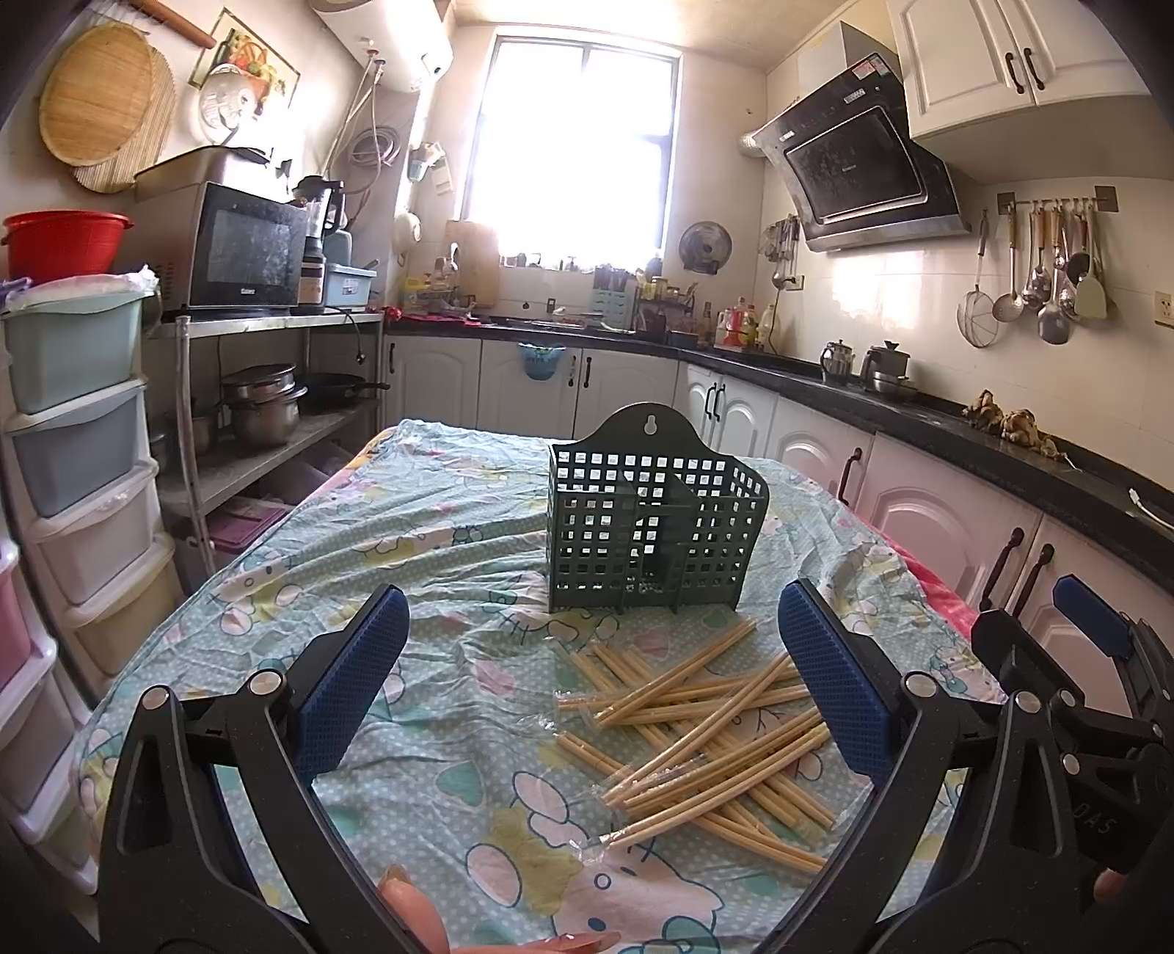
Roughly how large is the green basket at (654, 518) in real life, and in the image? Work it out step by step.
True size ≈ 17.5 cm
Opposite edges: (658, 403), (658, 605)
Size in pixels = 605 - 403 = 202 px
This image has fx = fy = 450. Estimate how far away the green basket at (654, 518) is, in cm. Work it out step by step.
Depth = focal length · true size / size in pixels = 450 · 17.5 / 202 = 39.0 cm
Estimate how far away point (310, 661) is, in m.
0.069
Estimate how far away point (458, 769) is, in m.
0.198
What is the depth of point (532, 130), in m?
2.021
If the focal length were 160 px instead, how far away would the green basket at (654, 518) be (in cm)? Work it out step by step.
Depth = focal length · true size / size in pixels = 160 · 17.5 / 202 = 13.9 cm
